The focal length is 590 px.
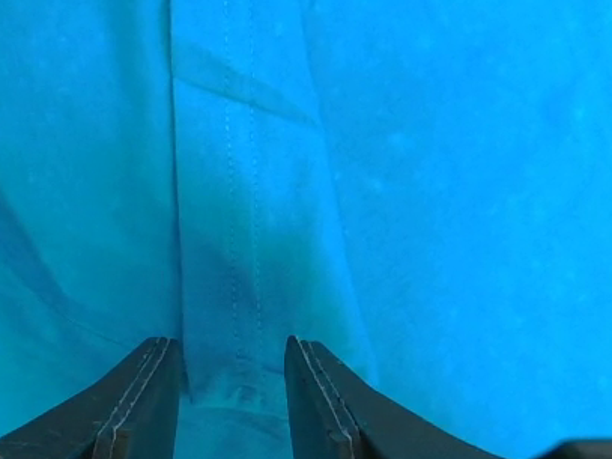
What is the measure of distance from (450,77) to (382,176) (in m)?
0.03

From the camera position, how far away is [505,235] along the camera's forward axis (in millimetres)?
188

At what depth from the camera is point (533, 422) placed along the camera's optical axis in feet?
0.64

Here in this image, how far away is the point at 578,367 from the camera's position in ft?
0.65

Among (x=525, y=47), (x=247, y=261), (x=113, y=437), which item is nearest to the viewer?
(x=113, y=437)

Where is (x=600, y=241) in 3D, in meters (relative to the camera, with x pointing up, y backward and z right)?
(-0.004, -0.197, 0.091)

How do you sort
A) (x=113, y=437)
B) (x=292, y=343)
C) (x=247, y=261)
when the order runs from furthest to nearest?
(x=247, y=261)
(x=292, y=343)
(x=113, y=437)

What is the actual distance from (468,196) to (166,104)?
0.303 ft

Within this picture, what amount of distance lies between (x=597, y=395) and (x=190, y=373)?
133 mm

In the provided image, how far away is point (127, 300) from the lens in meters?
0.16

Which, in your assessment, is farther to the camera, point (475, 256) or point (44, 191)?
point (475, 256)

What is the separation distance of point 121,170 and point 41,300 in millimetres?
43

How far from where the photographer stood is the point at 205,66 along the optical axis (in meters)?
0.15

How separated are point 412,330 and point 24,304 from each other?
113 millimetres

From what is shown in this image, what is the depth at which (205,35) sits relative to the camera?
0.501ft

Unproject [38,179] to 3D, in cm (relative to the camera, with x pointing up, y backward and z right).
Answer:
(1.4, -15.3, -7.2)

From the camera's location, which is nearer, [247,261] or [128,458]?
[128,458]

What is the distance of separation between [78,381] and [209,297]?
1.76 inches

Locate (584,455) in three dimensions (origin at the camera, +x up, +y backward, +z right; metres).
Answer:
(-0.012, -0.034, 0.015)

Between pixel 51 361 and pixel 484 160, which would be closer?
pixel 51 361

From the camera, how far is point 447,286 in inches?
7.26

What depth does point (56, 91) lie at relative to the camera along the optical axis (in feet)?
0.50

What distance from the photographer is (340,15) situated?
0.17 meters
